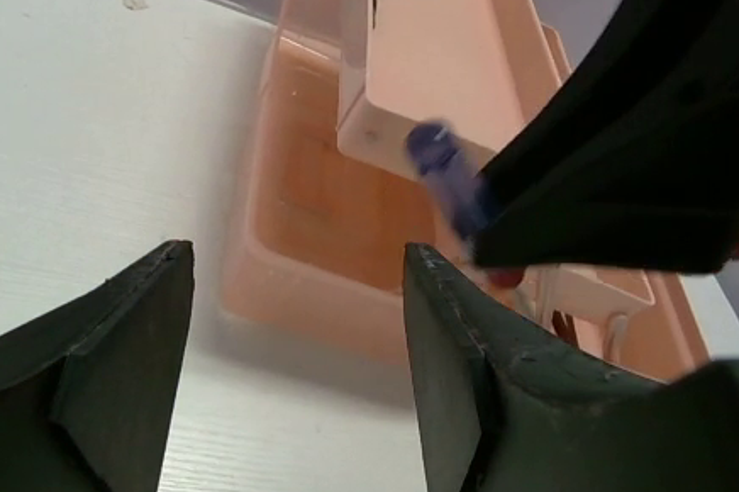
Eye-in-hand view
quick check: the salmon-pink plastic toolbox at pixel (394, 39) left or right of the tool tip
right
How far is it, along the gripper's heading, from the fingertips to the salmon-pink plastic toolbox at pixel (394, 39), in millimeters? No need to be exact. Just the number.
327
